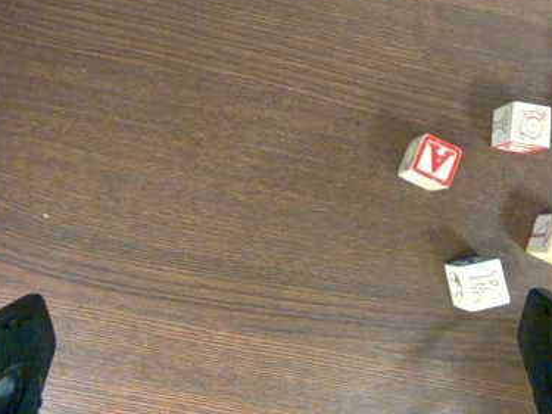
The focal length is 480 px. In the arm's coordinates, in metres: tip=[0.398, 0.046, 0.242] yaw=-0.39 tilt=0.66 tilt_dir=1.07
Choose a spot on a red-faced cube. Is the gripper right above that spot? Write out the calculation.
Red-faced cube: pixel (430, 158)
Spot straight below the gripper: (256, 266)
Error right in the image ≈ 0.119 m
Error up in the image ≈ 0.076 m
Image right, in the arm's axes = (cos(yaw), sin(yaw)) = (cos(-0.39), sin(-0.39)) = (0.925, -0.380)
Image up, in the arm's axes = (-sin(yaw), cos(yaw)) = (0.380, 0.925)
Move = error right × image right + error up × image up = 0.119 × (0.925, -0.380) + 0.076 × (0.380, 0.925) = (0.139, 0.025) m
Target = tip + move = (0.398, 0.046) + (0.139, 0.025) = (0.537, 0.071) m
Distance to move = √(0.139² + 0.025²) = 0.141 m
Lined up (within 0.02 m)? 0.141 ≥ 0.02, so no
